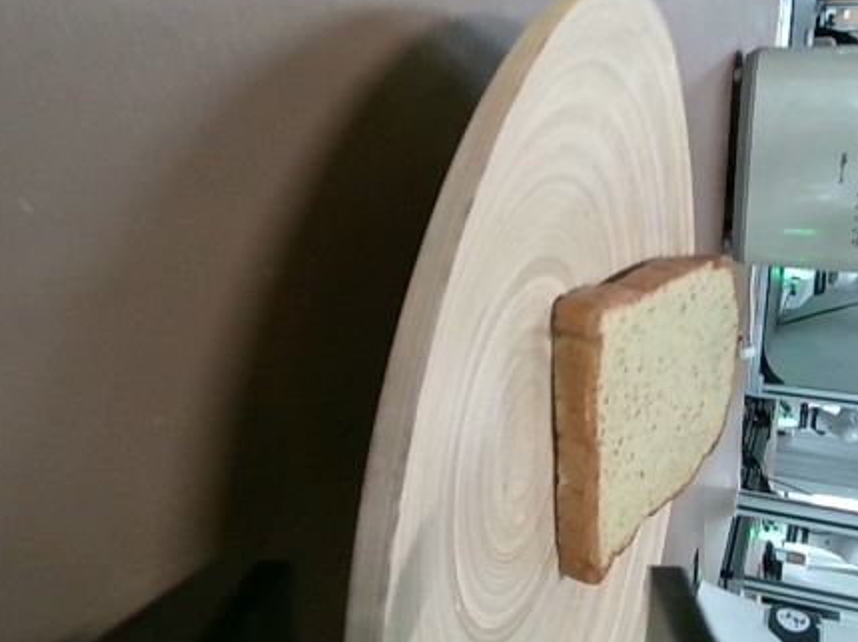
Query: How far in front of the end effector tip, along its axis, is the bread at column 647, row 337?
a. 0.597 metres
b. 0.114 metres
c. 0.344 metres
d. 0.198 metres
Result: b.
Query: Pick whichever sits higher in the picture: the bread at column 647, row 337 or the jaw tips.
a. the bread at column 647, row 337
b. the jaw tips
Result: a.
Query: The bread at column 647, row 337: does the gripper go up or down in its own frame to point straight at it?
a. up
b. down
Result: a.
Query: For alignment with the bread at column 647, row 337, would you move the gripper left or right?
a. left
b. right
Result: b.
